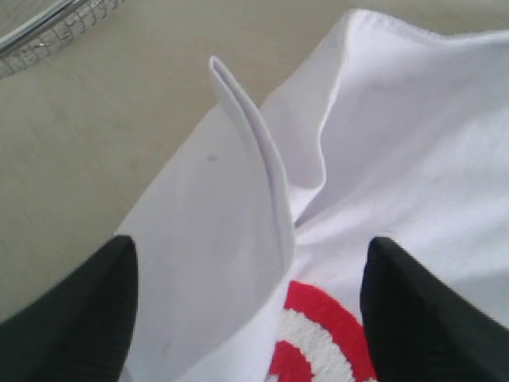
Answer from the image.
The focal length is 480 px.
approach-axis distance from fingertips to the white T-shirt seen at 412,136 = 4 in
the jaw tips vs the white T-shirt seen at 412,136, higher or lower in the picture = Lower
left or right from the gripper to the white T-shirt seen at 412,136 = Right
